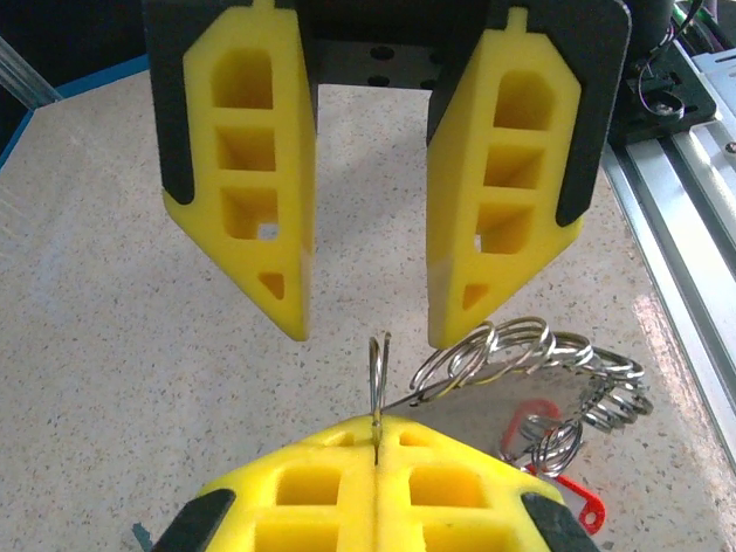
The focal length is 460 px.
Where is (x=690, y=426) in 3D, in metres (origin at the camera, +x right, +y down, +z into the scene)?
(0.164, 0.076, 0.227)

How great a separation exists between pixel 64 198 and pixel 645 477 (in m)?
0.612

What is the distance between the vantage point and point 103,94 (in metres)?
0.647

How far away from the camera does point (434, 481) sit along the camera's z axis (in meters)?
0.071

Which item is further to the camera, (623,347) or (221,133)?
(623,347)

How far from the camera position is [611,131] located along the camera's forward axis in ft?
1.078

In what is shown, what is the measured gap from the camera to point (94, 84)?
692 millimetres

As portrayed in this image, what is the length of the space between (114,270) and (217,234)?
40.8 cm

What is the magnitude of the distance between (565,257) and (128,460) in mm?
332

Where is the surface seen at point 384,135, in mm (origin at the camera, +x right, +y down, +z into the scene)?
(15, -128, 413)

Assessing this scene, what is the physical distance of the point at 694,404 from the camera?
23.2cm

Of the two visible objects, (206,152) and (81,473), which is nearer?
(206,152)

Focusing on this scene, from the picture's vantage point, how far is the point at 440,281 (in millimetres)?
99

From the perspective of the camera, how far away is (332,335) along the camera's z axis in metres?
0.321

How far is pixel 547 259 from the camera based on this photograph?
0.295ft

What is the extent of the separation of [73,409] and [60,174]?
0.344 m

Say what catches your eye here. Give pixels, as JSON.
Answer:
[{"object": "keyring", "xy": [525, 337]}]

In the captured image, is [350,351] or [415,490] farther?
[350,351]
